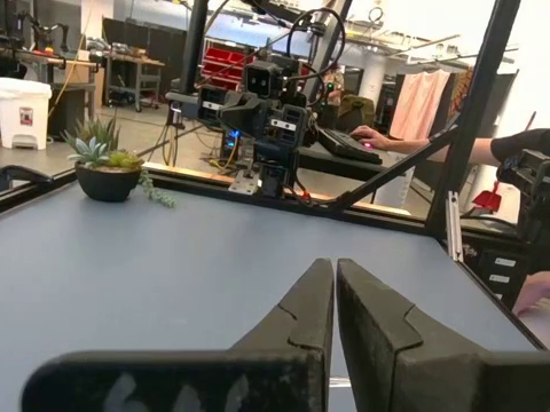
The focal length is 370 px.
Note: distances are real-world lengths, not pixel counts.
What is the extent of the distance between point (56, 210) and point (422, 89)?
530.2 centimetres

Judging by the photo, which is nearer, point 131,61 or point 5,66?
point 5,66

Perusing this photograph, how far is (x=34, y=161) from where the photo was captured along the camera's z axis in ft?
11.68

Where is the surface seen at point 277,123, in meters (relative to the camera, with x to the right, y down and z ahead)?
(0.006, -0.132, 0.595)

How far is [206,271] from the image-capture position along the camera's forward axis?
1.592 ft

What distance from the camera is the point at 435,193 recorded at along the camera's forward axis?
2.478 ft

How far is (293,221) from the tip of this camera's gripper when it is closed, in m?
0.61

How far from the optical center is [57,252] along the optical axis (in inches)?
18.46

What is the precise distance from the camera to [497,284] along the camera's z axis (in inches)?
31.05

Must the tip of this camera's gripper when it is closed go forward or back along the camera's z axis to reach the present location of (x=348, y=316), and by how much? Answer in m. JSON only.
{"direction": "back", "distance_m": 0.023}

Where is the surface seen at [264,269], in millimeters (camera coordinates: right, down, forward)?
(-14, 88, 517)

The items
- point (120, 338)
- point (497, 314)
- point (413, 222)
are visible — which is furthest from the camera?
point (413, 222)

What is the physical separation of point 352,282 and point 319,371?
52 mm

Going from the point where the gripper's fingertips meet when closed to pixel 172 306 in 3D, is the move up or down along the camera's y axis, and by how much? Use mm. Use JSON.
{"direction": "down", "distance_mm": 87}

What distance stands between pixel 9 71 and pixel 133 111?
135.9 centimetres

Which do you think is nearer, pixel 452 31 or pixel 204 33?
pixel 204 33

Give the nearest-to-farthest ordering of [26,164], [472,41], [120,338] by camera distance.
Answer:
[120,338]
[26,164]
[472,41]

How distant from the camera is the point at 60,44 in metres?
4.45

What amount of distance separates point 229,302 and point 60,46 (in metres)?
5.08

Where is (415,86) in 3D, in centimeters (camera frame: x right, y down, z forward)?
(197.0, -167.9, 508.2)

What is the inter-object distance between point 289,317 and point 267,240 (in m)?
0.54

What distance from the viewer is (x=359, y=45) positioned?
14.181 ft

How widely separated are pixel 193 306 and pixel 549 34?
4.78 metres

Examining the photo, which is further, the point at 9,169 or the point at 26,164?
the point at 26,164

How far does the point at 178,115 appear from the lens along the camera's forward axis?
1.28 meters

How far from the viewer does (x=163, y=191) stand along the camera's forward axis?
0.75 m

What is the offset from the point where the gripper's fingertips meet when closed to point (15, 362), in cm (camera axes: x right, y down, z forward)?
(-22.2, 10.3, 19.6)
